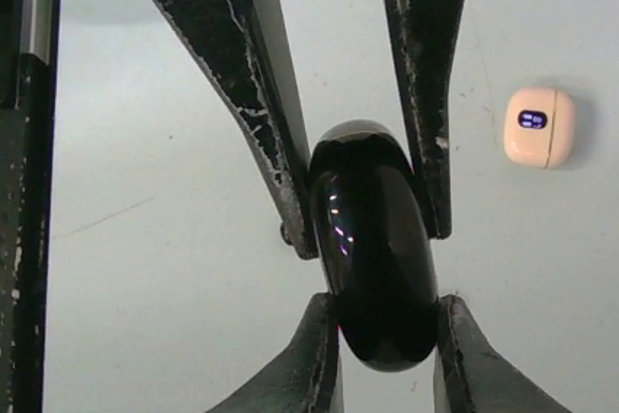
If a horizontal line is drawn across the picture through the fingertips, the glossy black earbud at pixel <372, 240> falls above it.
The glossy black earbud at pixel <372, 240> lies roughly 3.0 cm from the fingertips.
